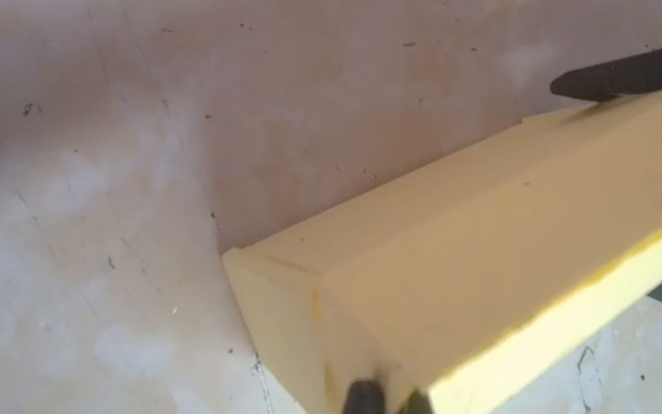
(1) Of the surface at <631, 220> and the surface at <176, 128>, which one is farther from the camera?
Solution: surface at <176, 128>
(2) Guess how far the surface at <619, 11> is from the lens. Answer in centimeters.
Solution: 28.0
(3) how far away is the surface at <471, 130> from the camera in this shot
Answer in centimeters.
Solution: 25.1
